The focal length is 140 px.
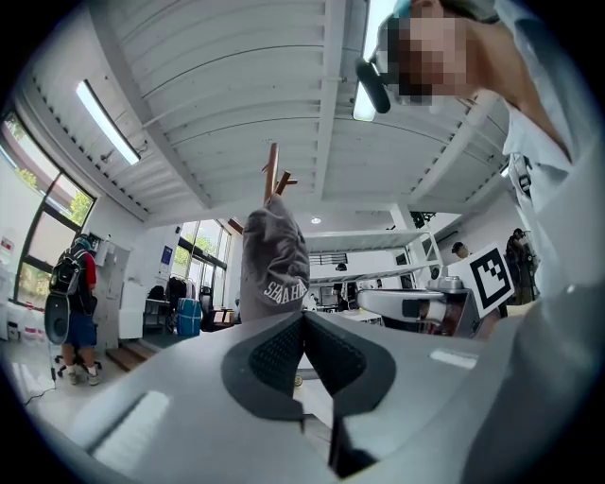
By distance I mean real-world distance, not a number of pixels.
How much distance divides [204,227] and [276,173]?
18.130 feet

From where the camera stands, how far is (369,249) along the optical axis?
80.86 inches

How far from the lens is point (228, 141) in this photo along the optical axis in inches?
54.87

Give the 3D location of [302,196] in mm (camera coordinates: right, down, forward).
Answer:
(5, -767, 2350)

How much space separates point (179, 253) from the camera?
3434 millimetres

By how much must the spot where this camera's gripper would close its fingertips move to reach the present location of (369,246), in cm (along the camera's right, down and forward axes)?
(94.5, 1.7, 182.9)

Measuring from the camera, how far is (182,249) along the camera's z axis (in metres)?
3.60

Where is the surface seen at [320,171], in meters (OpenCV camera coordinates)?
(0.247, -0.949, 1.815)

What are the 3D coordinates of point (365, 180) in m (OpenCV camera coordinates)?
(1.034, -1.015, 2.144)

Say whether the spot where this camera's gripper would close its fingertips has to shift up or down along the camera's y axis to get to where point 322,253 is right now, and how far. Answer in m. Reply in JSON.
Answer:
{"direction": "down", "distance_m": 0.132}

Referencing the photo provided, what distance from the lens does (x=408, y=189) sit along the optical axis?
2302 millimetres

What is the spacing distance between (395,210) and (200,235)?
18.837 feet

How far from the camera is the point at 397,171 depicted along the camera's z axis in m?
1.94

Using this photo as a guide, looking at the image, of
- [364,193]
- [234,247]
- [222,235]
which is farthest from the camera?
[234,247]

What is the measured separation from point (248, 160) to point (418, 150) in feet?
7.96

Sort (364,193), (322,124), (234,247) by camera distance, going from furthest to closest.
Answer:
(234,247)
(364,193)
(322,124)

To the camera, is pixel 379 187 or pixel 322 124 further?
pixel 379 187

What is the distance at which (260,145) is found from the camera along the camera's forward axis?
4.975ft

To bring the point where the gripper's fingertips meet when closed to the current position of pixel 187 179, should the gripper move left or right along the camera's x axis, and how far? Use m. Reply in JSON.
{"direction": "left", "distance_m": 1.661}

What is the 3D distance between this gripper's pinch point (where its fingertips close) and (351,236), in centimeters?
160.2

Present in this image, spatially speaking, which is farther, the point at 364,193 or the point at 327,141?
the point at 364,193

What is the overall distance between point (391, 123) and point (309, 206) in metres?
1.66

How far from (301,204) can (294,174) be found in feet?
1.67

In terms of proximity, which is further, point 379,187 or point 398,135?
point 379,187

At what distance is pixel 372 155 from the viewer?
171.0 cm

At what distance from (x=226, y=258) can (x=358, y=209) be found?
622.6 centimetres

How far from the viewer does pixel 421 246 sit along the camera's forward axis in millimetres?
1928
